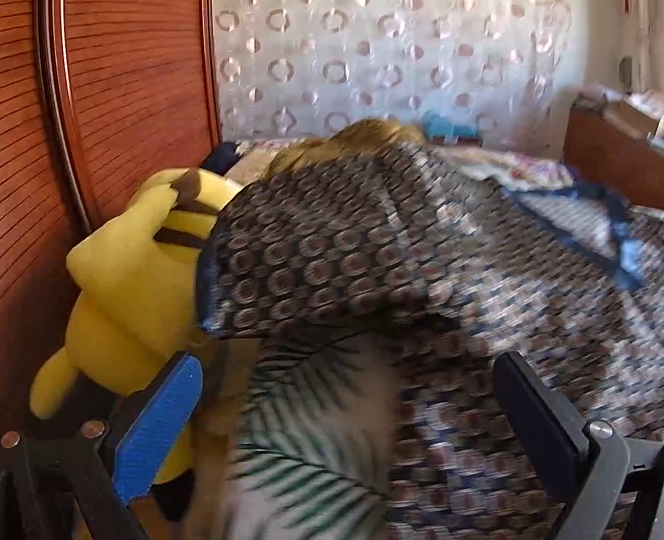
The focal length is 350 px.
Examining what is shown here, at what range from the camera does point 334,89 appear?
175.4 centimetres

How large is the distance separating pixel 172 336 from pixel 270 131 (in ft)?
5.958

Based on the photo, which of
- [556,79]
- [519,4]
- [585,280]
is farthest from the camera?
[556,79]

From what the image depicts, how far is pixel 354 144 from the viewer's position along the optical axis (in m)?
0.370

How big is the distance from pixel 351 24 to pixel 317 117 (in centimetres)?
58.1

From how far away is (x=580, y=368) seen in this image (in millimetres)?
182

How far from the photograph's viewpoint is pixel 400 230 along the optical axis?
0.740ft

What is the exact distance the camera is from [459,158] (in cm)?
121.1

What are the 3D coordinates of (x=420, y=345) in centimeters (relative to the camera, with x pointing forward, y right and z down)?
(18.5, 4.9, 4.2)

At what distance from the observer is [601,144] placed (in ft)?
4.669

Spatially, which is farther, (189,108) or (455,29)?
(455,29)

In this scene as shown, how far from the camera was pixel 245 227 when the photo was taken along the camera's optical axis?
0.776ft

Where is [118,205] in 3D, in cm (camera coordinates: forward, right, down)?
(59.8, -43.2, -12.6)

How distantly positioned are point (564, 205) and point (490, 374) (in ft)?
1.112

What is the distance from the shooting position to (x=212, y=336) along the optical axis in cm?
18.1

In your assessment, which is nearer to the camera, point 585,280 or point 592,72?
point 585,280

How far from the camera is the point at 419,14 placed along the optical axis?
145.9 centimetres

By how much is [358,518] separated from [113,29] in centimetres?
80.3

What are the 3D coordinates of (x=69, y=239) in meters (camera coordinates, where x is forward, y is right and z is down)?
(0.471, -0.453, -0.049)

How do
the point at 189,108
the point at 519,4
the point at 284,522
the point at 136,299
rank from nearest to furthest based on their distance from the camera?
the point at 284,522 → the point at 136,299 → the point at 189,108 → the point at 519,4

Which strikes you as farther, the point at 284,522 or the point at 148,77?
the point at 148,77

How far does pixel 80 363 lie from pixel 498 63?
2.174m

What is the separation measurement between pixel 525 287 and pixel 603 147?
6.350ft
